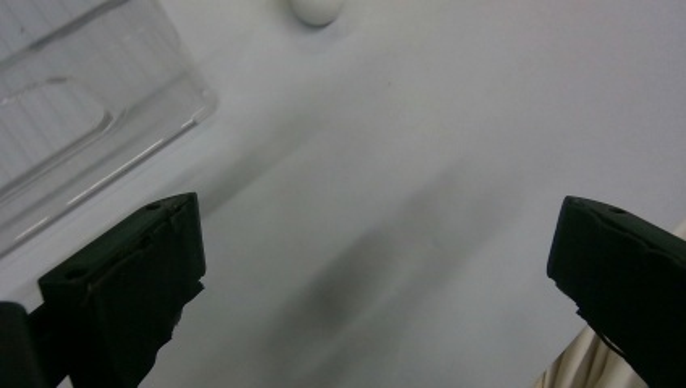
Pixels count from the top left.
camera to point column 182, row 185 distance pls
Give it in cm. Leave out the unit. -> 16
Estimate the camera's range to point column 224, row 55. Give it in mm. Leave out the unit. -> 175
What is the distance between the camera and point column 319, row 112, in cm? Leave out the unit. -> 17
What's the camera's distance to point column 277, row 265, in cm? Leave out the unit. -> 16
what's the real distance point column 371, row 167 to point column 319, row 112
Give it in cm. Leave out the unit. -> 4
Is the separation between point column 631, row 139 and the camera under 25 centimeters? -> yes
